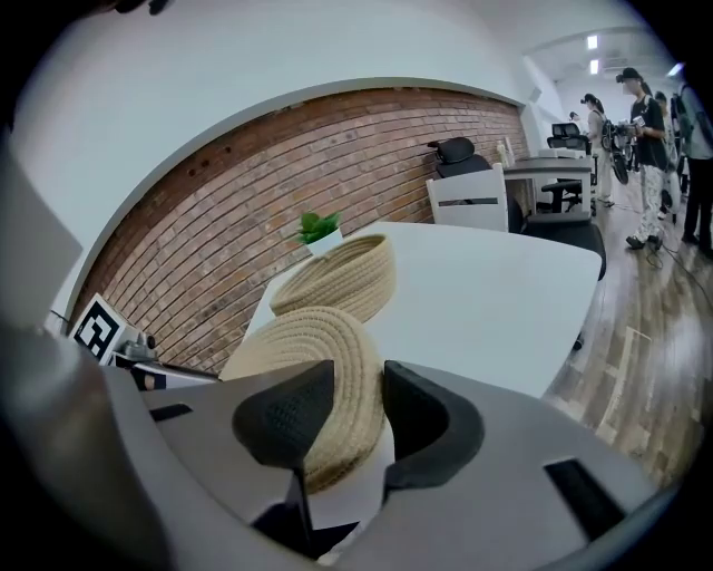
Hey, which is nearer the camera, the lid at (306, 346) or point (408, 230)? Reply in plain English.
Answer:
Pretty sure it's the lid at (306, 346).
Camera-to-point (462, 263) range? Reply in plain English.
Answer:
I'd say 26 cm.
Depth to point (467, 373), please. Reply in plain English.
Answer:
12 cm or so.
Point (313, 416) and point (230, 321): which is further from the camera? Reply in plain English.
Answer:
Point (230, 321), it's more distant.
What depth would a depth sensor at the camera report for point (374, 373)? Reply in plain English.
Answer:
Depth: 11 cm.
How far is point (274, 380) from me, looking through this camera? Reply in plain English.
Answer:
7 cm or so.
